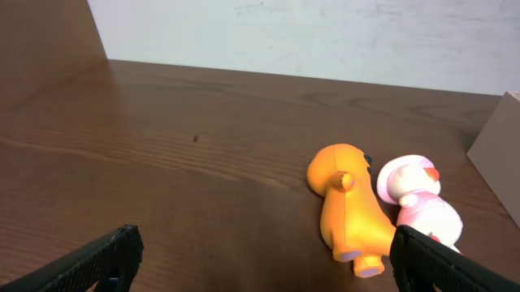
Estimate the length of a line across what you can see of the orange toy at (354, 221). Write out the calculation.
Actual size ≈ 13.3 cm
Edges: (328, 146), (374, 275)
Apparent size = √((374 - 328)² + (275 - 146)²) = 137 px
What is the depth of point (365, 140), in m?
0.409
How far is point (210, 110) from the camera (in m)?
0.476
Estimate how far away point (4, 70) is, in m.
0.462
